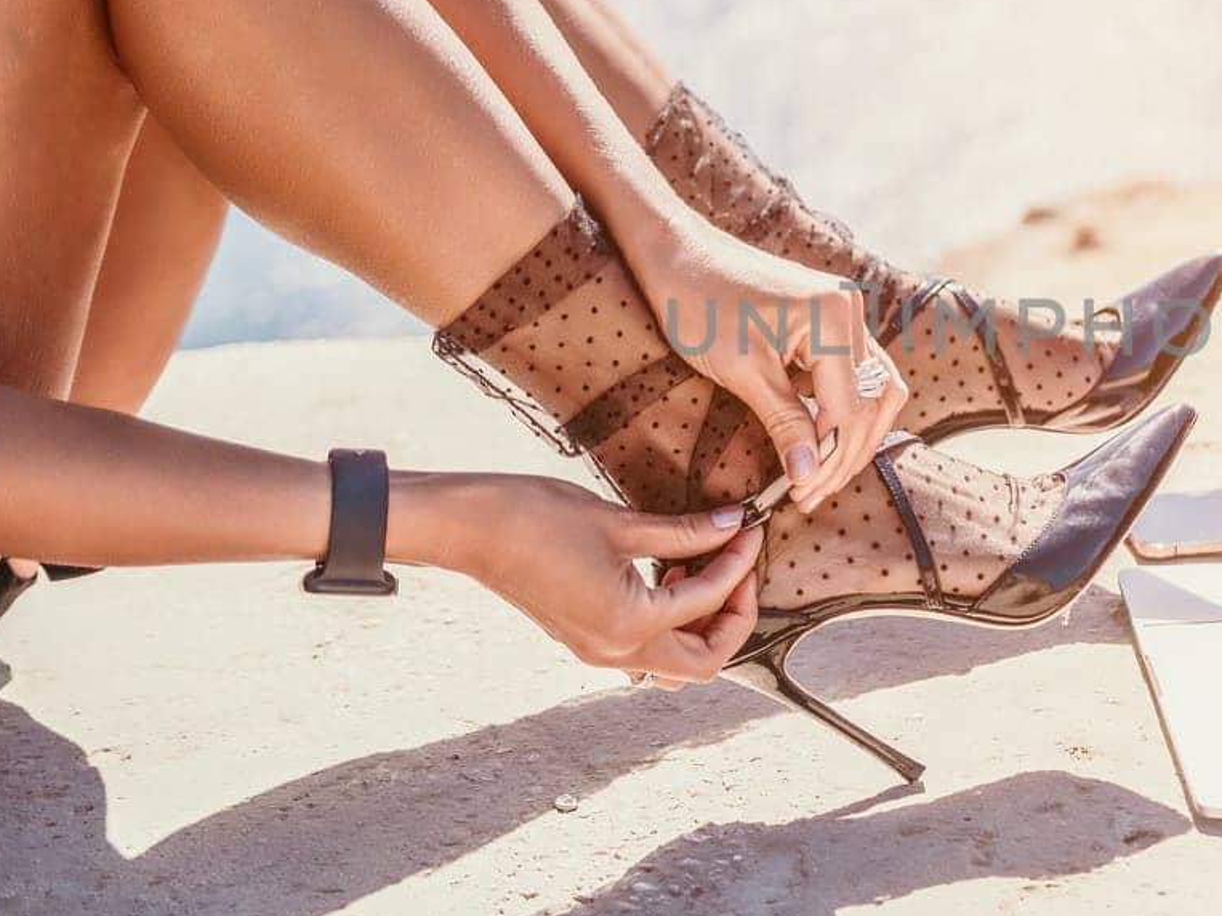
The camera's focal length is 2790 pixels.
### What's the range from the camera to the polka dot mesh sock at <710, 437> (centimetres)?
about 114.5 cm

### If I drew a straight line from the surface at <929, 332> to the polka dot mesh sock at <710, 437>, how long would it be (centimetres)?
about 20.8 cm

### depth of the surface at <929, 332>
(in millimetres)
about 1330 mm

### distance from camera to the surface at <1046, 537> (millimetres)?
about 1220 mm

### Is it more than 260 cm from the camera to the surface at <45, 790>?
no

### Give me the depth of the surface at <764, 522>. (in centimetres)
about 114.8 cm

